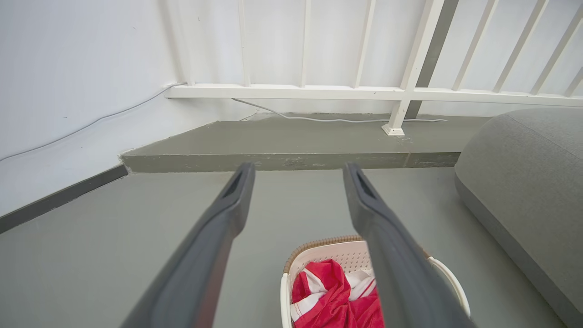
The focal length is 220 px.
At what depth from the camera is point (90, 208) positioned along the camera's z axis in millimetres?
647

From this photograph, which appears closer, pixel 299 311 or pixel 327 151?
pixel 299 311

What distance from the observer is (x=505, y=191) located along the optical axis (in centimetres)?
50.5

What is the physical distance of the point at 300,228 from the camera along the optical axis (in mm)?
622

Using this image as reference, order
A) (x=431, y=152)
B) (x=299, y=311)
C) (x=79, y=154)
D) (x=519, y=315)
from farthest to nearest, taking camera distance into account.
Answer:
(x=431, y=152)
(x=79, y=154)
(x=519, y=315)
(x=299, y=311)

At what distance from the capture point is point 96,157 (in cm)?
68.0

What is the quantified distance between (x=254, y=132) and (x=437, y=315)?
863 mm

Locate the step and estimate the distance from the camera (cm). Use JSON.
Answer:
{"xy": [296, 140], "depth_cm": 85.0}

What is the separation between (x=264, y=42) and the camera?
906 millimetres

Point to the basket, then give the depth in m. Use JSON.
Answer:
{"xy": [350, 257], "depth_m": 0.458}

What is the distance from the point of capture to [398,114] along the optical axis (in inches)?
34.11

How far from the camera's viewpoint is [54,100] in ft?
1.79

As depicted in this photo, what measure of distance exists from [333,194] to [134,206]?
61.7 cm

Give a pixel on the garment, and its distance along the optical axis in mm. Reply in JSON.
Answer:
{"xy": [328, 291], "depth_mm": 420}

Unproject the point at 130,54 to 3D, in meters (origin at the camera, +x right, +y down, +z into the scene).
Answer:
(-0.458, -0.292, 0.624)

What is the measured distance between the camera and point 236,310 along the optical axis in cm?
45.4

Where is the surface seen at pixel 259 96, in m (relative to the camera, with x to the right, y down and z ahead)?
(-0.106, -0.211, 0.780)

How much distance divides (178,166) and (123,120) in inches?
8.60

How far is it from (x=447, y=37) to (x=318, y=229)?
3.095 feet

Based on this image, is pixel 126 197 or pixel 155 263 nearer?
pixel 155 263

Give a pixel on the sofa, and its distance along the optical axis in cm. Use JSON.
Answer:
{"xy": [523, 181], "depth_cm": 46.7}
